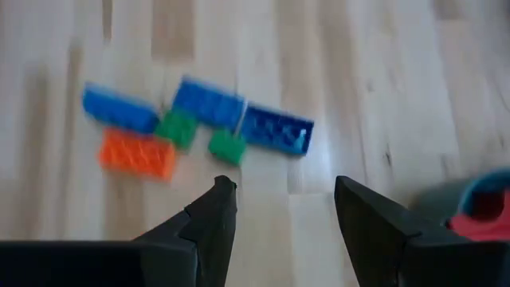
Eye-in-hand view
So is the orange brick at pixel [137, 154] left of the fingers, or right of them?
Left.
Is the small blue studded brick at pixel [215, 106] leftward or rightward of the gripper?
Left.
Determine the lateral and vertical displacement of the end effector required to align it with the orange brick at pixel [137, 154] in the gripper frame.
Left: 4.8 inches; down: 1.3 inches.
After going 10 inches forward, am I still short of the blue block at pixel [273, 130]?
No.
